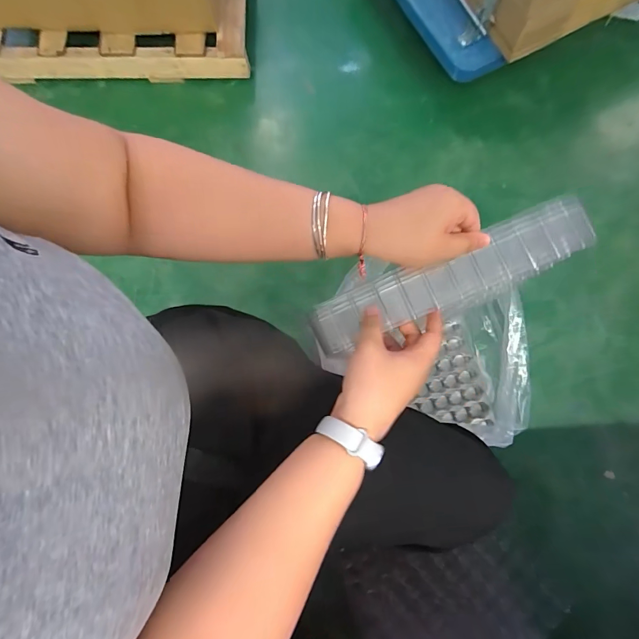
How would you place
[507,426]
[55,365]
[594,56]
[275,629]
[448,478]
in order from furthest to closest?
[594,56]
[507,426]
[448,478]
[275,629]
[55,365]

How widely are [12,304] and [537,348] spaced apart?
110.8 cm

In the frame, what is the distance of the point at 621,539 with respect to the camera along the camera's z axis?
2.900 feet

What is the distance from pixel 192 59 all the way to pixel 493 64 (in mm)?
864

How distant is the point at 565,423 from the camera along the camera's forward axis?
96.9cm

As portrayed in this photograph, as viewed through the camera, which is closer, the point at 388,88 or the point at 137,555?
the point at 137,555

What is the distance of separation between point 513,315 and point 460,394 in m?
0.237

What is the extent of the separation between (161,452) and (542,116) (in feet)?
3.984

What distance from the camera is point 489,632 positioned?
0.791 metres

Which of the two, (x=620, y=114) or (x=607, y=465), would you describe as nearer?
(x=607, y=465)

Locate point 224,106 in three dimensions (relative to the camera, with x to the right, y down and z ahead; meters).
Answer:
(-0.296, -0.678, 1.223)

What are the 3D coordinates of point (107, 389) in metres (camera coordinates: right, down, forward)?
(-0.102, 0.034, 0.187)

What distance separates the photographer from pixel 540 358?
3.250 feet

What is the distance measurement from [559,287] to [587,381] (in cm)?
26.6

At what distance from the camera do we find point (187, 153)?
31.2 centimetres

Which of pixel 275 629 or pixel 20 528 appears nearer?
pixel 20 528

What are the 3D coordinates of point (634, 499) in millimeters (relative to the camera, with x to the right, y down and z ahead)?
(807, 462, 909)

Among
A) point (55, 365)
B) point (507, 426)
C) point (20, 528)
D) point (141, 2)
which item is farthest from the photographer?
point (141, 2)

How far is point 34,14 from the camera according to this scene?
1.069 metres

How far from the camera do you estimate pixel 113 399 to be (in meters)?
0.189

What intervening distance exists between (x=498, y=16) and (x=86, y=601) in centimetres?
130.5

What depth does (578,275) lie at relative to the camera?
985mm

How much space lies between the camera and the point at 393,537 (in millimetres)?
464
